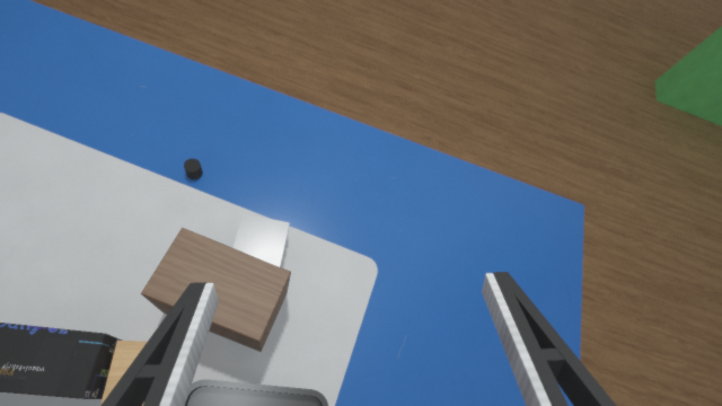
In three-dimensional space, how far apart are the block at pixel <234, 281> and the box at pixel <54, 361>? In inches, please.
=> About 4.9 inches
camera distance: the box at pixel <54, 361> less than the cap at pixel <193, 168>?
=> Yes
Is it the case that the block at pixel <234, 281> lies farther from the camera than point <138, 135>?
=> No
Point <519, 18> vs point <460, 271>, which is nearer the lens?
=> Point <460, 271>
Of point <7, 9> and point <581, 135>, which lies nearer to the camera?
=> Point <7, 9>
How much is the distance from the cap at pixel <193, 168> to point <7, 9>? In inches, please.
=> About 11.8 inches
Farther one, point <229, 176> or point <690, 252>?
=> Point <690, 252>
